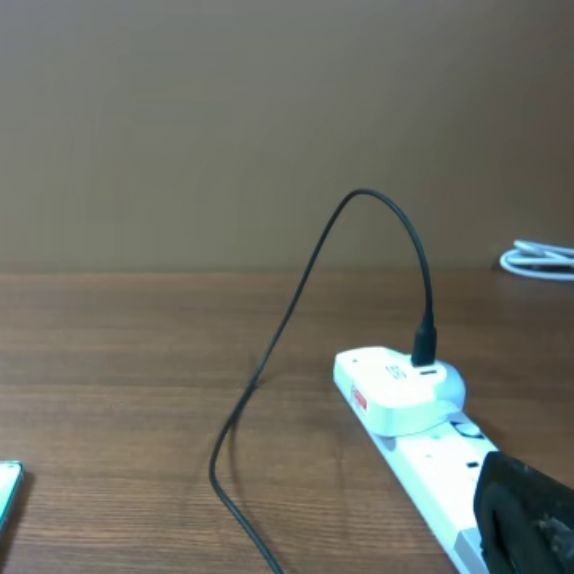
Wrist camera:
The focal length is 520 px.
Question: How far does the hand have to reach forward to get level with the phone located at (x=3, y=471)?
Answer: 18.0 cm

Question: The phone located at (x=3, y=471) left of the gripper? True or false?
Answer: true

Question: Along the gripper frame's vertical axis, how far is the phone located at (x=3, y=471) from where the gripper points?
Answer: 17.6 cm down

